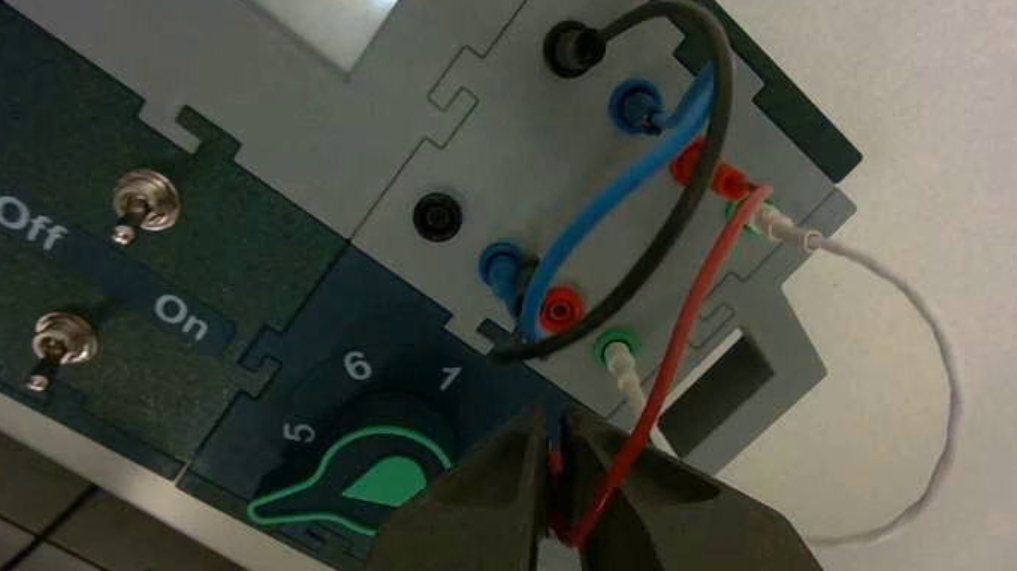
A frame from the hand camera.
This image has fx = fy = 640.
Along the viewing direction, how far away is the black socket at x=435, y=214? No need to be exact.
The depth is 18 centimeters.
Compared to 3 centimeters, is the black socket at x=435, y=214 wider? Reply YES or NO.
NO
